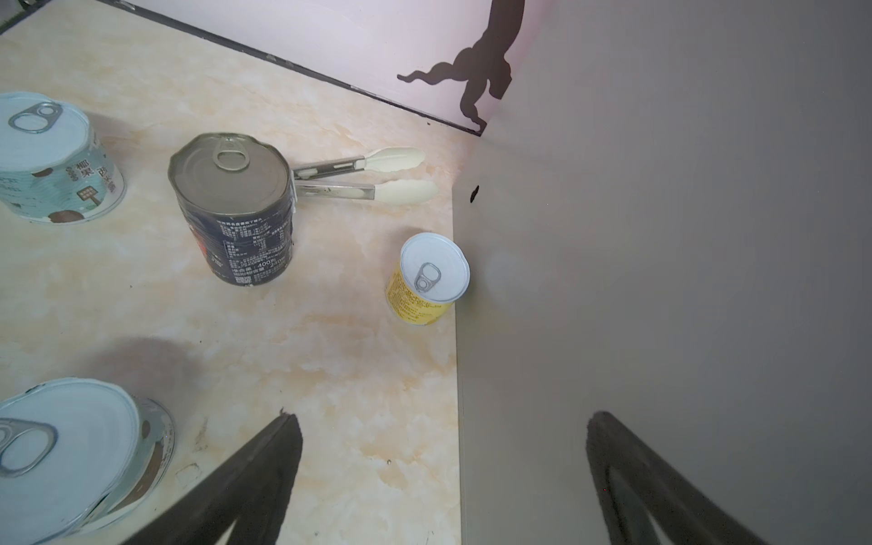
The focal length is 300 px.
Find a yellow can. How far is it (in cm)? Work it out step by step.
Location: (428, 282)
Edges: (412, 323), (446, 238)
Apparent span = sqrt((446 - 412)^2 + (323 - 238)^2) = 92 px
Real span: about 9.1 cm
Depth = focal length * real span / apparent span = 300 * 9.1 / 92 = 29.7 cm
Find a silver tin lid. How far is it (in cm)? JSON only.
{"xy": [228, 173], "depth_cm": 22.1}
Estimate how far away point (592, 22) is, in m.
0.220
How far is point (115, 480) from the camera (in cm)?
16.1
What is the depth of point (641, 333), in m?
0.140
